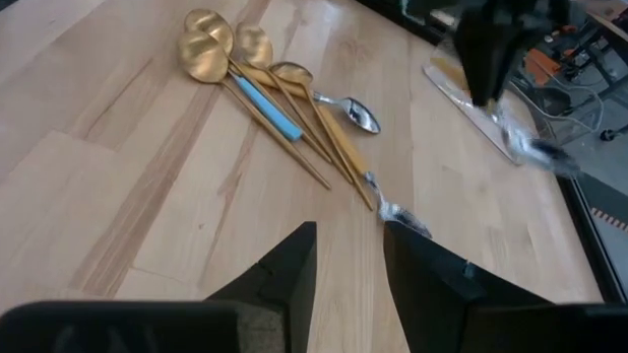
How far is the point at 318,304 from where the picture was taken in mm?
254

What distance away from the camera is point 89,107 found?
0.863ft

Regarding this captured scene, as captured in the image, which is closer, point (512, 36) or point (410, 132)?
point (512, 36)

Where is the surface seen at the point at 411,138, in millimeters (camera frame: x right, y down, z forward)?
(126, -50, 425)

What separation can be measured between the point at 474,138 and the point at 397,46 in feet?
0.663

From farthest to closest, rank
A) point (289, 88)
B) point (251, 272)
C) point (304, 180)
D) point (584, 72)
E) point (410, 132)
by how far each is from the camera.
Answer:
point (584, 72)
point (410, 132)
point (289, 88)
point (304, 180)
point (251, 272)

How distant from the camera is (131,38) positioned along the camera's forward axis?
0.319 m

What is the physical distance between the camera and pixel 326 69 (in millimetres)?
429

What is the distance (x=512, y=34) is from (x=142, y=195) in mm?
328

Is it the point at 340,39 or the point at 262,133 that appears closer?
the point at 262,133

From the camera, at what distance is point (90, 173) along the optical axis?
23.6 centimetres

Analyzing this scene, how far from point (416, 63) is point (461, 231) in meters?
0.311

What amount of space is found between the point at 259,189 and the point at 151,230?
0.092 metres

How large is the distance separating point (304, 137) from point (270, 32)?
0.559 feet

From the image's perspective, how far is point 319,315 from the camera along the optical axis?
250 mm

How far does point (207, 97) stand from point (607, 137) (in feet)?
14.879

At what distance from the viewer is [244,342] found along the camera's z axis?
3.6 centimetres

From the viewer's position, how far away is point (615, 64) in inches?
122.63

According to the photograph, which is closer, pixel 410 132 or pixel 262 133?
pixel 262 133

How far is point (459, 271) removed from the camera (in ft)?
0.228

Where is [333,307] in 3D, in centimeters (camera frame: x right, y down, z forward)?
(1.6, 10.4, 25.8)

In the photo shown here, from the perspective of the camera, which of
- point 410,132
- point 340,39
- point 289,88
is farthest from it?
point 340,39

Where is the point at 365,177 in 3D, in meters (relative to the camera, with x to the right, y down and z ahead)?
(0.055, 0.001, 0.348)
